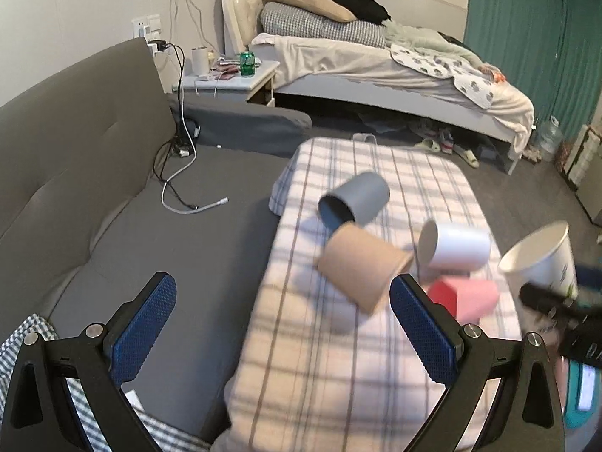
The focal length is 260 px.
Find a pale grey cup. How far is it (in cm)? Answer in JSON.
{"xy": [359, 200], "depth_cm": 34.8}
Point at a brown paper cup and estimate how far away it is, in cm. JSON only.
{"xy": [361, 263], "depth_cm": 26.0}
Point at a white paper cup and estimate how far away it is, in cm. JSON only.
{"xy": [448, 246], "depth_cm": 28.7}
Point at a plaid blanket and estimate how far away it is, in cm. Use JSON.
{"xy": [328, 381], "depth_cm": 22.7}
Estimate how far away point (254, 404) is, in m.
0.207
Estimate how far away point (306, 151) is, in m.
0.548
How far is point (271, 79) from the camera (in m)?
1.372
